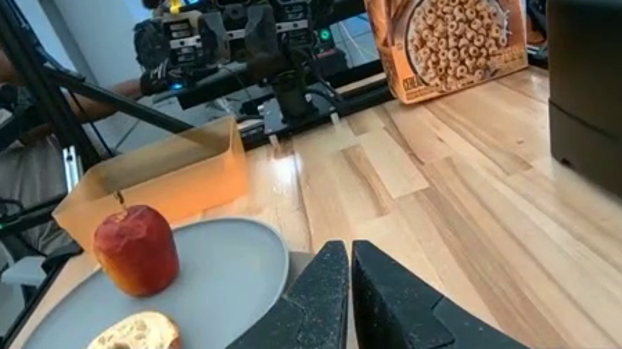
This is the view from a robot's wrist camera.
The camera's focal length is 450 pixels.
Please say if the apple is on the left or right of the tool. left
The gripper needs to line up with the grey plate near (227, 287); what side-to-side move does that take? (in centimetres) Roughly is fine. 9 cm left
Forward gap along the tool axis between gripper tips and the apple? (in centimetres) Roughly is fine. 27 cm
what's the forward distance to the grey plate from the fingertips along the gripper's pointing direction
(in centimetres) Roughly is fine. 26 cm
